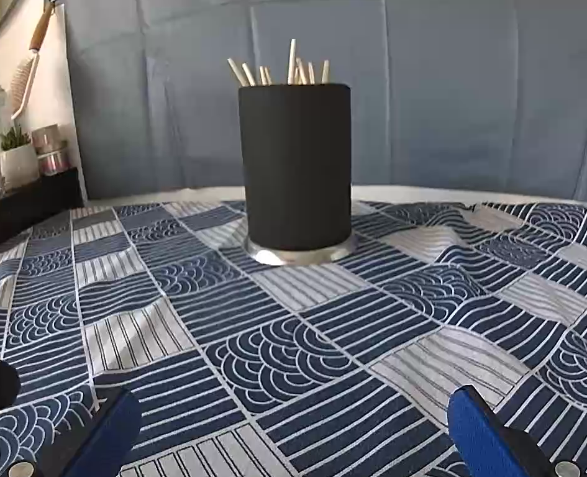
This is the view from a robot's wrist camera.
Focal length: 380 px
camera to the point at (234, 140) distance pls
I need it in centimetres.
=> Approx. 61.2 centimetres.
Guess how far the point at (179, 10) is from the lens. I need it in centimetres.
=> Approx. 54.3 centimetres.
depth of the point at (575, 233)
I need it in centimetres.
=> Approx. 39.9 centimetres.
In this image, which is closer: the point at (72, 100) or the point at (469, 451)?
=> The point at (469, 451).
the camera and the point at (176, 430) less than 30 centimetres apart?
=> Yes.
